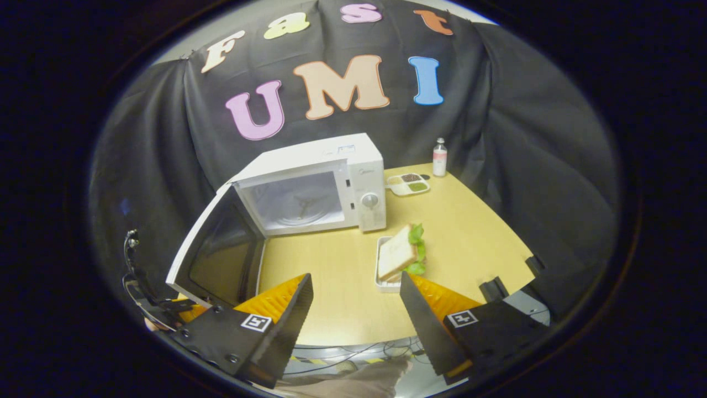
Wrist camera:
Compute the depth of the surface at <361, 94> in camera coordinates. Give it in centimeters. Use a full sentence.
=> The surface at <361, 94> is at a depth of 60.1 cm.
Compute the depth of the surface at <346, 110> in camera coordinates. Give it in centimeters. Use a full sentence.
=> The surface at <346, 110> is at a depth of 64.7 cm.
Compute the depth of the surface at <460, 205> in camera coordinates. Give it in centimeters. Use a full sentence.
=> The surface at <460, 205> is at a depth of 54.9 cm.
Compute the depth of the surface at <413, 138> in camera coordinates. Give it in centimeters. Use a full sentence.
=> The surface at <413, 138> is at a depth of 76.1 cm.
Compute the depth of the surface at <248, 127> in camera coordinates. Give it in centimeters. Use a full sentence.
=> The surface at <248, 127> is at a depth of 62.2 cm.
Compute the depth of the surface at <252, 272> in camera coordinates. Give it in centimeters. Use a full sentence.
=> The surface at <252, 272> is at a depth of 40.9 cm.
